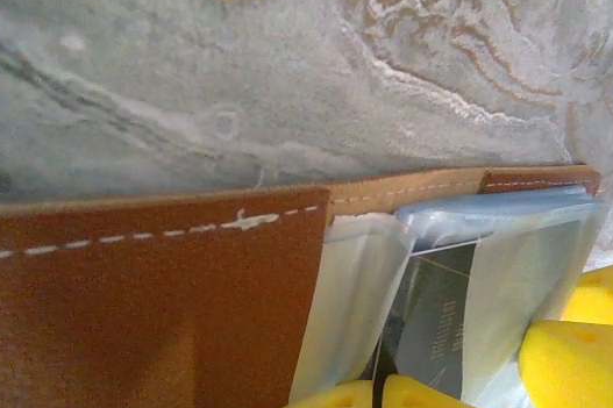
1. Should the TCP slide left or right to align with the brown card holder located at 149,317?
left
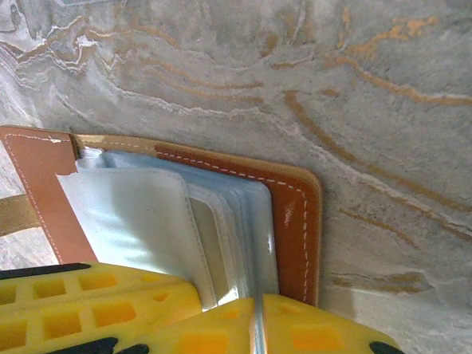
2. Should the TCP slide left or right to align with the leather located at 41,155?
left
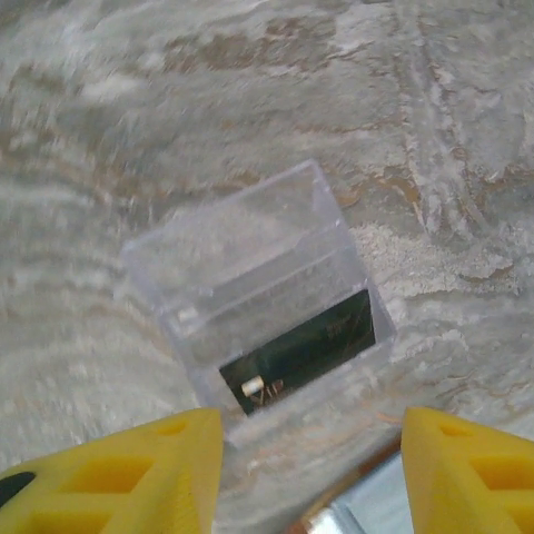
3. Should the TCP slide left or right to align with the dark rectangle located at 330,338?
right
